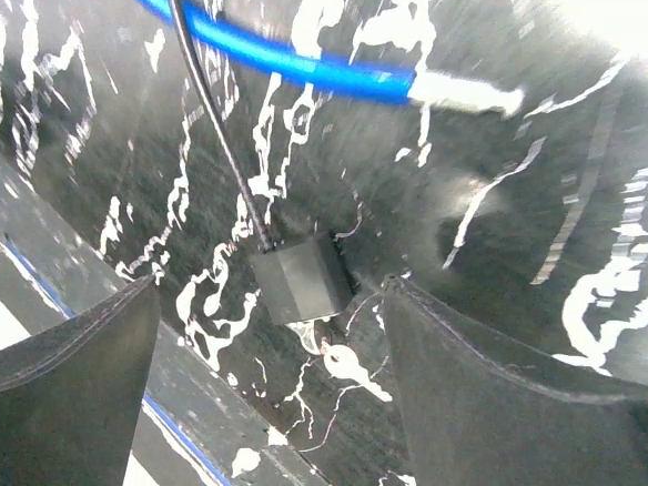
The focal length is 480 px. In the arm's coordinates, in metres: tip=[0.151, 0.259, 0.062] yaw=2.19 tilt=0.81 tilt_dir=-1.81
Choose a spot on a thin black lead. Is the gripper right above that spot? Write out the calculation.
Thin black lead: at (304, 279)
Spot straight below the gripper: (349, 238)
Error right in the picture ≈ -0.013 m
Error up in the picture ≈ -0.017 m
Picture right, in the arm's axes = (cos(yaw), sin(yaw)) = (cos(2.19), sin(2.19)) = (-0.580, 0.814)
Picture up, in the arm's axes = (-sin(yaw), cos(yaw)) = (-0.814, -0.580)
Move = error right × picture right + error up × picture up = -0.013 × (-0.580, 0.814) + (-0.017) × (-0.814, -0.580) = (0.021, -0.001) m
Target = tip + move = (0.151, 0.259) + (0.021, -0.001) = (0.172, 0.258) m
Length of the move = √(0.021² + (-0.001)²) = 0.021 m
Lined up (within 0.02 m)? 0.021 ≥ 0.02, so no
